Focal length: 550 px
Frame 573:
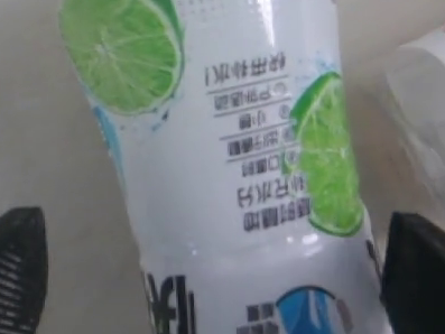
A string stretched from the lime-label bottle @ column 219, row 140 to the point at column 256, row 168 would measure 9 mm.
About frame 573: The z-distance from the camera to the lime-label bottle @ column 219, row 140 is 111 mm.
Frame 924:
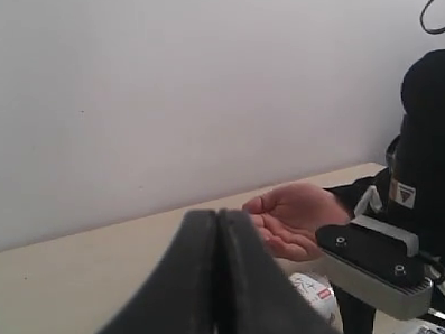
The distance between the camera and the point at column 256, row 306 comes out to 82 mm.
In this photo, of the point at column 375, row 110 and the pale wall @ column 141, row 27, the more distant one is the point at column 375, row 110.
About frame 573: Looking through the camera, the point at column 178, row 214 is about 118 mm away.
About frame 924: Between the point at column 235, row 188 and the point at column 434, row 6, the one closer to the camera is the point at column 235, row 188.
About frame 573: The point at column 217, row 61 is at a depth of 106 mm.
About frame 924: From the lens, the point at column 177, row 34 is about 766 mm away.
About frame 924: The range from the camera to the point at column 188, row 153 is 848 mm.
